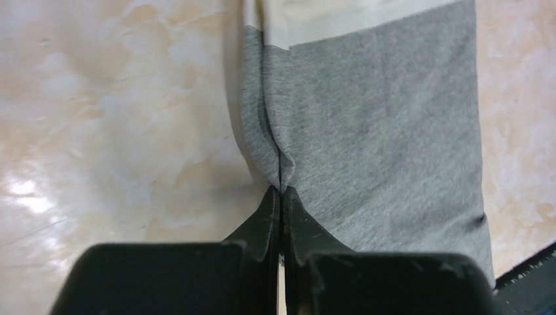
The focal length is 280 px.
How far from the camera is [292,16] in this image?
0.464ft

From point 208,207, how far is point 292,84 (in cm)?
7.5

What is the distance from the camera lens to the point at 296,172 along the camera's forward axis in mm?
151

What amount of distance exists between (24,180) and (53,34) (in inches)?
2.31

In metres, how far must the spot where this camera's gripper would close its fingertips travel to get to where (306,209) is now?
0.018

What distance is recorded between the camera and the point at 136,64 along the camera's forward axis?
0.119 metres

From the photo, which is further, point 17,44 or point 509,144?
point 509,144

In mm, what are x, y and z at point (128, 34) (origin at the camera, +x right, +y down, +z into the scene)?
(-64, -51, 116)

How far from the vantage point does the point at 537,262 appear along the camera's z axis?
0.275 m

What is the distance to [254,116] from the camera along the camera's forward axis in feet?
0.457

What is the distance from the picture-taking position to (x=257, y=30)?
13.5 centimetres

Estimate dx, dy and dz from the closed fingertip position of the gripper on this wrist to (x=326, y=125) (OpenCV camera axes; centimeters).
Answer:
(2.4, -3.7, 0.7)

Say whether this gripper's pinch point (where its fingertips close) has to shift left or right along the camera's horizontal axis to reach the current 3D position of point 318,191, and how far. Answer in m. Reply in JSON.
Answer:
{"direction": "right", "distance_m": 0.020}

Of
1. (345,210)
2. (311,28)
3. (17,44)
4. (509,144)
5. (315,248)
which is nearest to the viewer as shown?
(315,248)

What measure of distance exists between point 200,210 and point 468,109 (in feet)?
0.629

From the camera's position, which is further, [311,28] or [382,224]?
[382,224]

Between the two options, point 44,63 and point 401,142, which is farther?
point 401,142

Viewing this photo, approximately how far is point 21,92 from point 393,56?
18.0cm

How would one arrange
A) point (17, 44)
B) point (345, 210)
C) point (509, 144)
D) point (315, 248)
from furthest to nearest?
point (509, 144), point (345, 210), point (17, 44), point (315, 248)

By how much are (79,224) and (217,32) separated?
105 millimetres

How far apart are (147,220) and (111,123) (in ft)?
0.154

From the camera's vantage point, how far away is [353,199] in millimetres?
170

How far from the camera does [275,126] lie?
5.52 inches

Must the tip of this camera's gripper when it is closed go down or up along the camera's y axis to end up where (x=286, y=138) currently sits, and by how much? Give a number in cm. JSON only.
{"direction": "up", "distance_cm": 2.9}

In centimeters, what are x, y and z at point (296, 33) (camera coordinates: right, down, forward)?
(0.7, -6.3, 14.3)

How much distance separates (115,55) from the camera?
116 mm

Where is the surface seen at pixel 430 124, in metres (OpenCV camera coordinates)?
(0.098, -0.022, 0.187)
